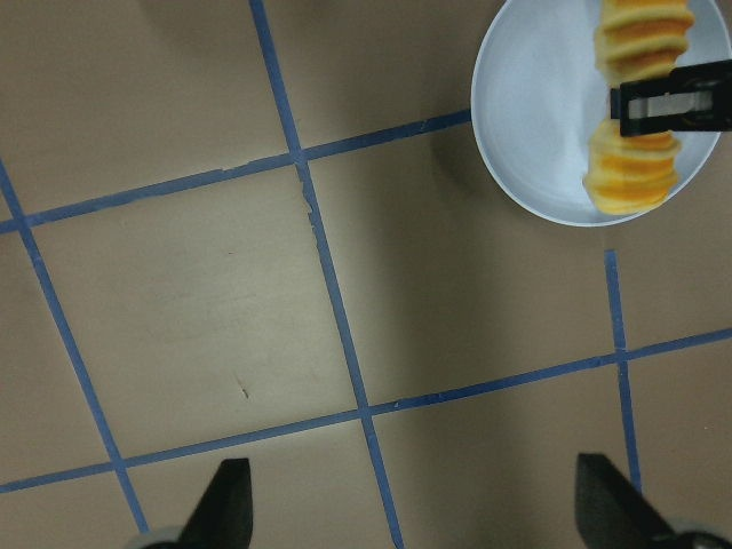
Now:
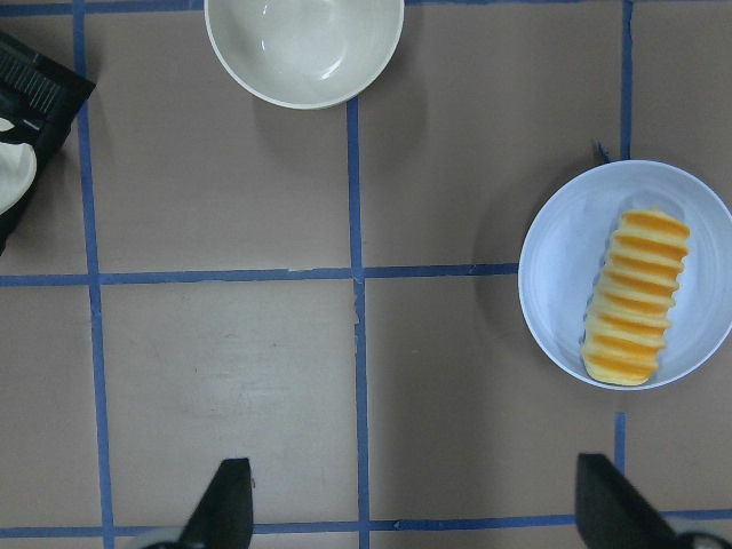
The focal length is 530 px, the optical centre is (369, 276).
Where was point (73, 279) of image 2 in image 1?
[1, 228]
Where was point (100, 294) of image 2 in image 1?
[33, 237]
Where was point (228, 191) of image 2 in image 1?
[132, 94]
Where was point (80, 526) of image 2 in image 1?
[90, 465]
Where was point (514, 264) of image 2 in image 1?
[467, 110]
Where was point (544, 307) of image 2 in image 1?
[510, 151]
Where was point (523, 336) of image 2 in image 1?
[492, 189]
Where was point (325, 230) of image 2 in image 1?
[250, 116]
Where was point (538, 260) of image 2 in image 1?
[493, 99]
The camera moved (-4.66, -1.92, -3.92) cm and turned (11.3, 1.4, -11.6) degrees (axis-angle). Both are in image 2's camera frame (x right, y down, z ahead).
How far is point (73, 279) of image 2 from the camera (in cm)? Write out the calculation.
In image 1: (1, 228)
Lens distortion: small
With the camera's turn undone = (1, 228) rotated by (-11.3, -1.4, 11.6) degrees = (-7, 257)
Parallax in x = -7 − 73 = -80 px
Pixels from centre = -7 − 369 = -376 px
Depth = (focal length × move right − pixels from centre × move ahead) ÷ parallax = (530 × (-4.66) − (-376) × (-3.92)) ÷ (-80) = (-2469.8 − 1473.92) ÷ (-80) = -3943.72 ÷ (-80) = 49.3 cm
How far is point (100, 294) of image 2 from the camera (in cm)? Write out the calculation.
In image 1: (33, 237)
Lens distortion: small
With the camera's turn undone = (33, 237) rotated by (-11.3, -1.4, 11.6) degrees = (22, 272)
Parallax in x = 22 − 100 = -78 px
Pixels from centre = 22 − 369 = -347 px
Depth = (focal length × move right − pixels from centre × move ahead) ÷ parallax = (530 × (-4.66) − (-347) × (-3.92)) ÷ (-78) = (-2469.8 − 1360.24) ÷ (-78) = -3830.04 ÷ (-78) = 49.1 cm
